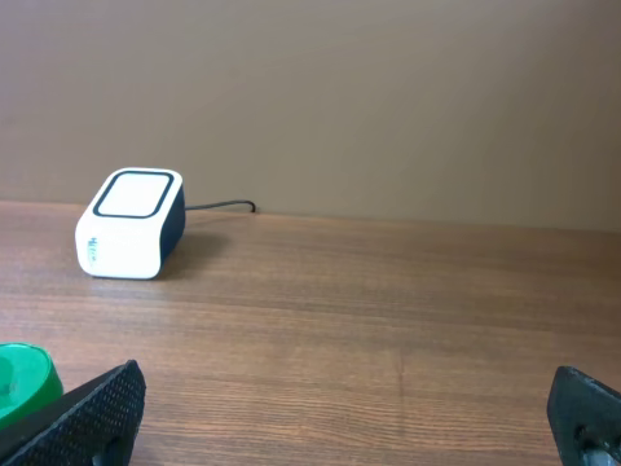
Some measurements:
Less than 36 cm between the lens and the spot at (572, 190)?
no
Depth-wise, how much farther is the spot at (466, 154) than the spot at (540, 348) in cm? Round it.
~20 cm
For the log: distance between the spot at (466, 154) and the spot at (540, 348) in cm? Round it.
~30 cm
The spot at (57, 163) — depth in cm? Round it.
~64 cm
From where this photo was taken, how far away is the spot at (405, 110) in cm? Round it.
~56 cm
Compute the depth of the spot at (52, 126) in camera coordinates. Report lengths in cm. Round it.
~61 cm
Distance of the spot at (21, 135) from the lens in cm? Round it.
~62 cm
